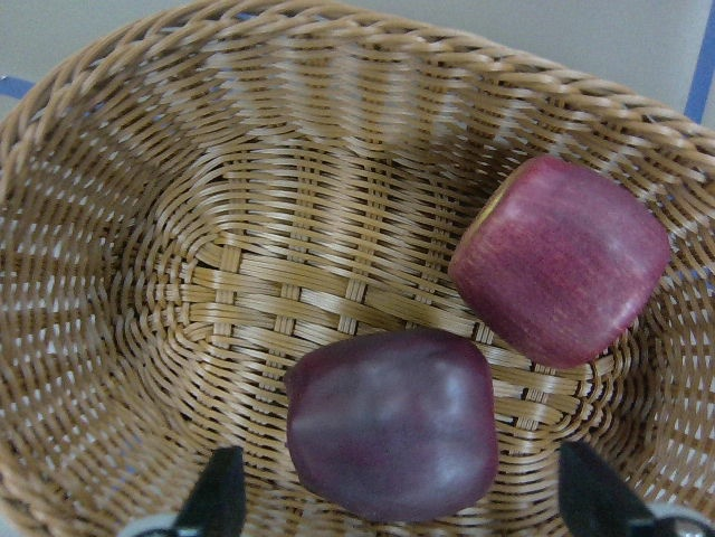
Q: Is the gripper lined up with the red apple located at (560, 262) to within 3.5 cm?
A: no
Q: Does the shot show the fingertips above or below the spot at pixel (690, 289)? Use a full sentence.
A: The fingertips appear below the spot at pixel (690, 289) in the shot.
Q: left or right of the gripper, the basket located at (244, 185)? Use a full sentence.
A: To line up with the basket located at (244, 185), the gripper must shift left.
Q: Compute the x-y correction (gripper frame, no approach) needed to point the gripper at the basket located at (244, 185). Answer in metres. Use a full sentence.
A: The in-plane displacement from the gripper axis to the basket located at (244, 185) amounts to 0.067 m to the left and 0.087 m up.
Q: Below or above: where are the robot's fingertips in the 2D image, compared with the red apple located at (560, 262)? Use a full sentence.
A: The robot's fingertips appear below the red apple located at (560, 262) in the 2D image.
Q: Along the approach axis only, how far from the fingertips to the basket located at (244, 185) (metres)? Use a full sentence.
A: The along-axis distance from the fingertips to the basket located at (244, 185) works out to 0.098 m.
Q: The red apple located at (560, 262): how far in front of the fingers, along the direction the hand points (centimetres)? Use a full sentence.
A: Measured along the approach axis, the fingertips are short of the red apple located at (560, 262) by 2.7 cm.
